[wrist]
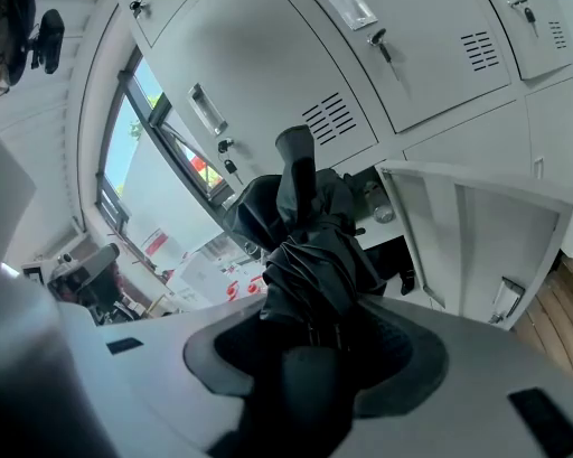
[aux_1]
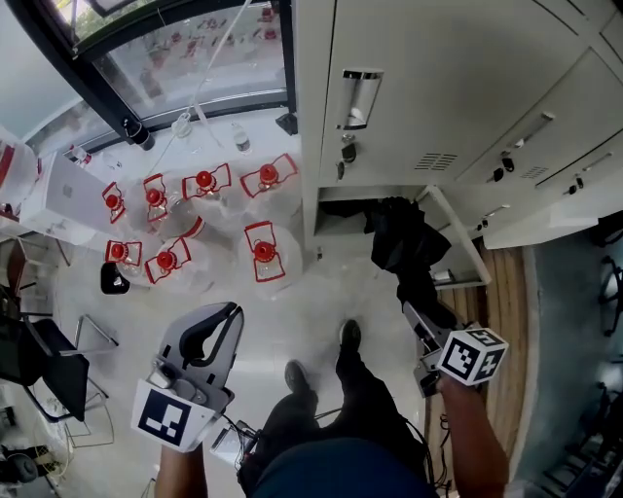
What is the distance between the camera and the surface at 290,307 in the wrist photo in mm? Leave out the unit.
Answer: 91
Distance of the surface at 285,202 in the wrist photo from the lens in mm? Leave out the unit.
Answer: 117
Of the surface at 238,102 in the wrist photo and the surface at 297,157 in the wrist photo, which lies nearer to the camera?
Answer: surface at 297,157 in the wrist photo
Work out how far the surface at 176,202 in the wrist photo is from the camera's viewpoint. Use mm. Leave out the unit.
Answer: 1600
